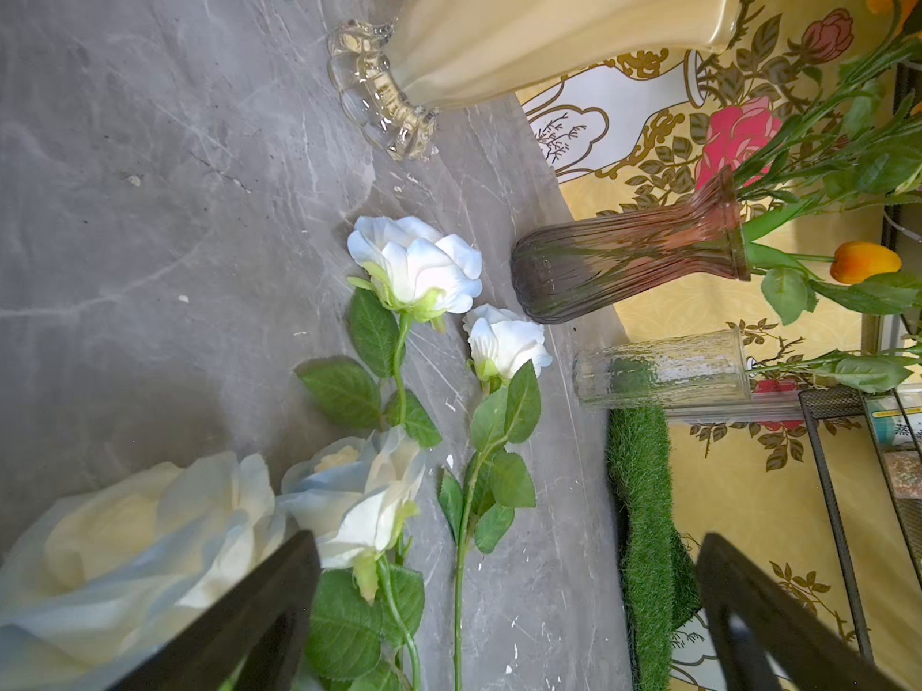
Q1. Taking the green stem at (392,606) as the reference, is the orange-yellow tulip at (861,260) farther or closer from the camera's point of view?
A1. farther

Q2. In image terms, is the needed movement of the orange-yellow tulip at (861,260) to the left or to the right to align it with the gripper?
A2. left

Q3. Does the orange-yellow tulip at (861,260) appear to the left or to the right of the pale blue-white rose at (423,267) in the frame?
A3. right

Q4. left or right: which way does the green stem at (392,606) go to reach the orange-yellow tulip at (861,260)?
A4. right

